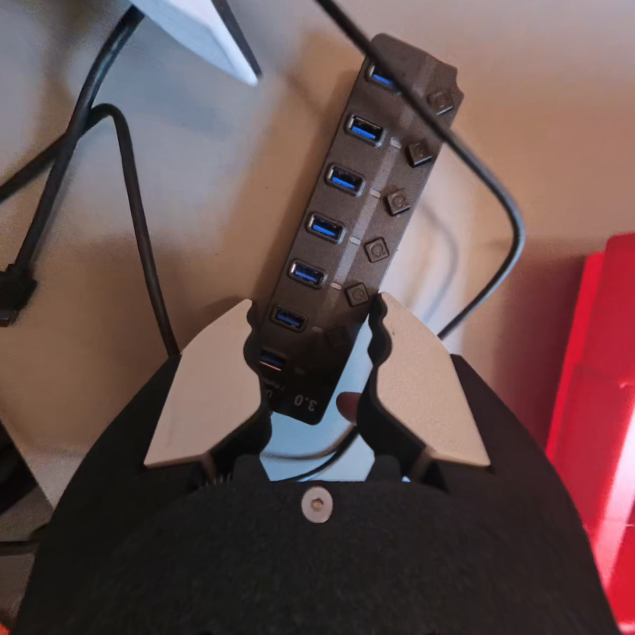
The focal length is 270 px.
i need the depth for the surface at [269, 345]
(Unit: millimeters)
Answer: 128 mm.
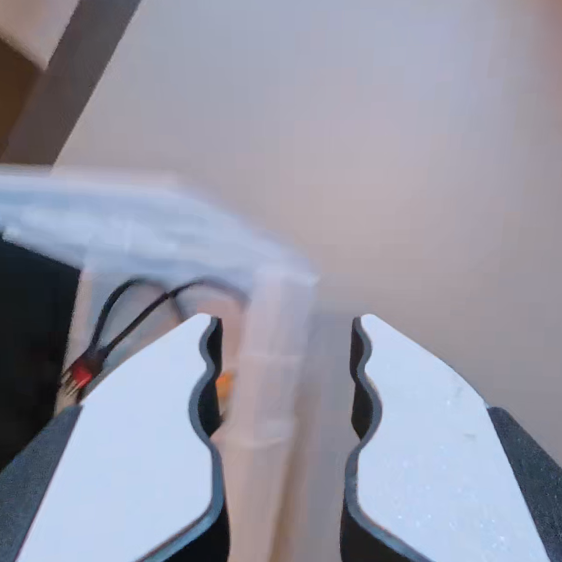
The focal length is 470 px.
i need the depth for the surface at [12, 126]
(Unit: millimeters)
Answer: 335 mm.
